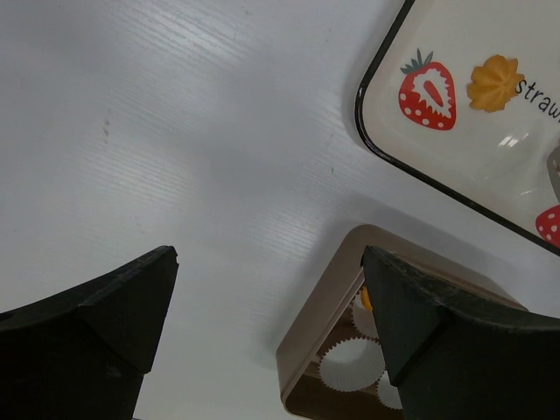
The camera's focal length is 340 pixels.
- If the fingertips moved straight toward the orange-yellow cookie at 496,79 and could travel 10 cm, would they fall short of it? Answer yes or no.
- Yes.
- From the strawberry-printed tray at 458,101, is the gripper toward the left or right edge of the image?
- Left.
